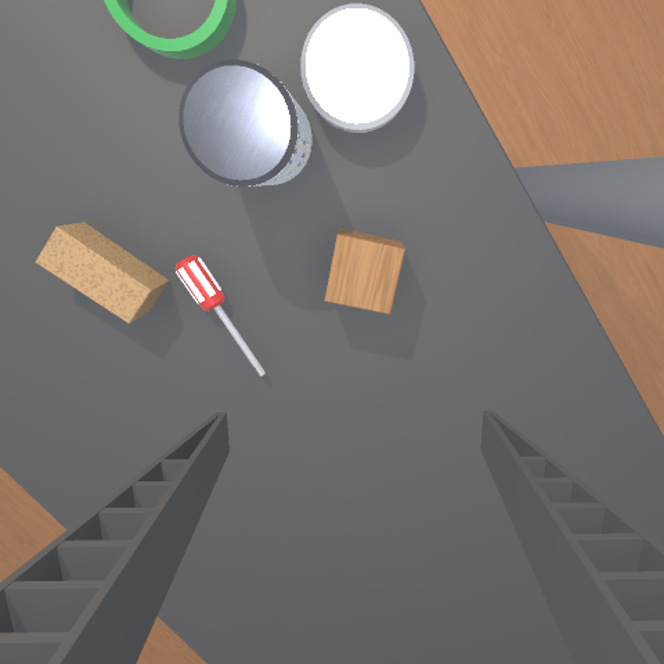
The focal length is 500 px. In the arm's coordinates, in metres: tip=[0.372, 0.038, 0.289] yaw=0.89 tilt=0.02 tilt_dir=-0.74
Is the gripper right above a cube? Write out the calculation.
Cube: pixel (364, 271)
Where the gripper would land: (356, 272)
Gap right in the image ≈ 0.006 m
Gap up in the image ≈ 0.001 m
Image right, in the arm's axes = (cos(yaw), sin(yaw)) = (cos(0.89), sin(0.89)) = (0.629, 0.777)
Image up, in the arm's axes = (-sin(yaw), cos(yaw)) = (-0.777, 0.629)
Move = gap right * image right + gap up * image up = 0.006 * (0.629, 0.777) + 0.001 * (-0.777, 0.629) = (0.003, 0.005) m
Goal = tip + move = (0.372, 0.038) + (0.003, 0.005) = (0.375, 0.043) m
Distance to move = sqrt(0.003^2 + 0.005^2) = 0.006 m
Lined up (within 0.02 m)? 0.006 < 0.02, so yes
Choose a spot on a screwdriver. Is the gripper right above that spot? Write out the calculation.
Screwdriver: pixel (210, 298)
Where the gripper would land: (356, 272)
Gap right in the image ≈ -0.125 m
Gap up in the image ≈ -0.029 m
Image right, in the arm's axes = (cos(yaw), sin(yaw)) = (cos(0.89), sin(0.89)) = (0.629, 0.777)
Image up, in the arm's axes = (-sin(yaw), cos(yaw)) = (-0.777, 0.629)
Move = gap right * image right + gap up * image up = -0.125 * (0.629, 0.777) + (-0.029) * (-0.777, 0.629) = (-0.056, -0.115) m
Goal = tip + move = (0.372, 0.038) + (-0.056, -0.115) = (0.316, -0.077) m
Distance to move = sqrt((-0.056)^2 + (-0.115)^2) = 0.128 m
Lined up (within 0.02 m)? 0.128 >= 0.02, so no
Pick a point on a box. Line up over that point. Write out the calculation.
Box: pixel (101, 270)
Where the gripper would land: (356, 272)
Gap right in the image ≈ -0.204 m
Gap up in the image ≈ -0.002 m
Image right, in the arm's axes = (cos(yaw), sin(yaw)) = (cos(0.89), sin(0.89)) = (0.629, 0.777)
Image up, in the arm's axes = (-sin(yaw), cos(yaw)) = (-0.777, 0.629)
Move = gap right * image right + gap up * image up = -0.204 * (0.629, 0.777) + (-0.002) * (-0.777, 0.629) = (-0.127, -0.160) m
Goal = tip + move = (0.372, 0.038) + (-0.127, -0.160) = (0.245, -0.122) m
Distance to move = sqrt((-0.127)^2 + (-0.160)^2) = 0.204 m
Lined up to begin with (within 0.02 m)? 0.204 >= 0.02, so no
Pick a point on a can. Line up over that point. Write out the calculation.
Can: pixel (244, 125)
Where the gripper would land: (356, 272)
Gap right in the image ≈ -0.070 m
Gap up in the image ≈ 0.101 m
Image right, in the arm's axes = (cos(yaw), sin(yaw)) = (cos(0.89), sin(0.89)) = (0.629, 0.777)
Image up, in the arm's axes = (-sin(yaw), cos(yaw)) = (-0.777, 0.629)
Move = gap right * image right + gap up * image up = -0.070 * (0.629, 0.777) + 0.101 * (-0.777, 0.629) = (-0.123, 0.009) m
Goal = tip + move = (0.372, 0.038) + (-0.123, 0.009) = (0.249, 0.047) m
Distance to move = sqrt((-0.123)^2 + 0.009^2) = 0.123 m
Lined up to begin with (within 0.02 m)? 0.123 >= 0.02, so no
